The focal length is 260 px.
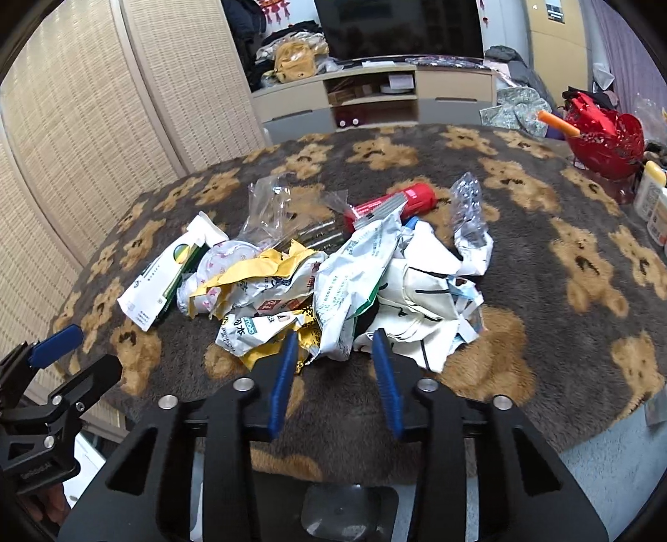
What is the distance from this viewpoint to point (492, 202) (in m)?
0.239

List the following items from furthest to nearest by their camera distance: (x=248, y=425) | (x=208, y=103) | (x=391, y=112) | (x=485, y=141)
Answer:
(x=391, y=112) → (x=208, y=103) → (x=485, y=141) → (x=248, y=425)

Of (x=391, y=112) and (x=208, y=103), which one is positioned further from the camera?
(x=391, y=112)

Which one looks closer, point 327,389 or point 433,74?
point 327,389

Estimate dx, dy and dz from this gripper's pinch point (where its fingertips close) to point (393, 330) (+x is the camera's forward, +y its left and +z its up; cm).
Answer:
(2.4, -3.6, 0.2)

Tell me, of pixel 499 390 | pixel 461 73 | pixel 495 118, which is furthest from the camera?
pixel 495 118

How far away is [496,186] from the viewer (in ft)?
0.842

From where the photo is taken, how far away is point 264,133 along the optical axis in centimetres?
102.0

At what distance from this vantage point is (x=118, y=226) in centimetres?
48.6

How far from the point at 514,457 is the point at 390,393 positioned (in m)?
0.046

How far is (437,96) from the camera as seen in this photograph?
3.576ft

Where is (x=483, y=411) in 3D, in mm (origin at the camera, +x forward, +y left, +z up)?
(65, -50, -45)

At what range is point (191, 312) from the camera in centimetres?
21.2

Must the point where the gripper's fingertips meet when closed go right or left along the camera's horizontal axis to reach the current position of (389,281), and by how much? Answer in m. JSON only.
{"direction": "right", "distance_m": 0.034}

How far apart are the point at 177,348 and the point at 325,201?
0.228m

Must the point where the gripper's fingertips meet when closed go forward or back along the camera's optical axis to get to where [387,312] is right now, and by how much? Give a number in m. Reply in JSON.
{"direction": "forward", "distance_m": 0.032}

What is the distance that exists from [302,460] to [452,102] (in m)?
1.611

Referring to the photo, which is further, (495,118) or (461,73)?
(495,118)

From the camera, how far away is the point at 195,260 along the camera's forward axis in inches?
9.43

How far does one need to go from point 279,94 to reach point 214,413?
5.282ft

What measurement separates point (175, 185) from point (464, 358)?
65.7 centimetres

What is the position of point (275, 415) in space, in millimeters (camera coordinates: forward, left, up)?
(67, 17, -42)

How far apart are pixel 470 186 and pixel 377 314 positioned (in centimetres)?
17.2

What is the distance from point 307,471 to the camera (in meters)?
0.125

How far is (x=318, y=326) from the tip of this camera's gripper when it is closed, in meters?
0.032

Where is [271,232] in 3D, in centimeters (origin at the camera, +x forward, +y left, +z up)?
(24.0, 5.9, 4.0)

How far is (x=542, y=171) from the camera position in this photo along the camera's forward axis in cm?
26.5
